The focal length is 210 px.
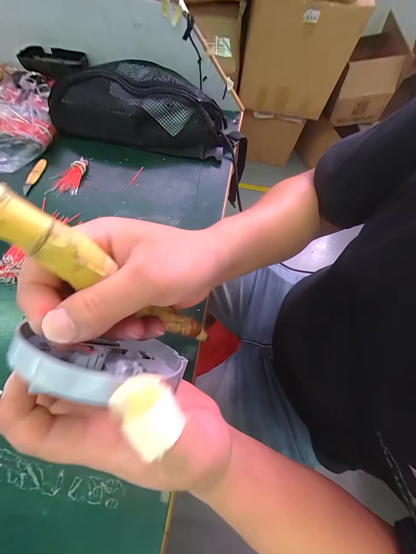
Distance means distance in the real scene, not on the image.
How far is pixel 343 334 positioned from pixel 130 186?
1.593ft

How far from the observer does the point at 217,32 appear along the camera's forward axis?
897 mm

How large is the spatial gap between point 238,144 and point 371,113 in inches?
52.51

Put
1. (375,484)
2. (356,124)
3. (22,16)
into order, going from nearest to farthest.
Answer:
(375,484) < (22,16) < (356,124)

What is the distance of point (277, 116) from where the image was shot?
3.733 ft

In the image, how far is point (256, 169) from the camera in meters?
1.455

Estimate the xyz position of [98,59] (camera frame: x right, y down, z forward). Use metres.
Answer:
(-0.197, -0.393, 0.386)

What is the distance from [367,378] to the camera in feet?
1.299

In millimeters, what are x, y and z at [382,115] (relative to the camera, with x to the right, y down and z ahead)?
(996, -924, 1220)

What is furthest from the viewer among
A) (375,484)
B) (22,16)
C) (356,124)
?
(356,124)

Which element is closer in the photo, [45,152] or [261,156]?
[45,152]

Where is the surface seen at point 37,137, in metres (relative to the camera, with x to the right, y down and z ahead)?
(-0.274, -0.225, 0.344)

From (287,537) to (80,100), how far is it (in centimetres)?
56.5

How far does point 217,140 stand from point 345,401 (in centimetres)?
52.7

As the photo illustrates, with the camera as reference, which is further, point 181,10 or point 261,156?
point 261,156

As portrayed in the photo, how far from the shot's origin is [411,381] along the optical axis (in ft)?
1.204

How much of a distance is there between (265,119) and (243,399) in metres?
1.328

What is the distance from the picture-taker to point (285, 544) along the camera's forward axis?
0.505ft

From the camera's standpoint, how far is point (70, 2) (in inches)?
12.48

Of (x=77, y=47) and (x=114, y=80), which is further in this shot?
(x=77, y=47)

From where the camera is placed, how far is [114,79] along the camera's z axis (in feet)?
1.058

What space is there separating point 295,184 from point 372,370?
37.3 cm

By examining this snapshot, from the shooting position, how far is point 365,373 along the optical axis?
1.312 feet
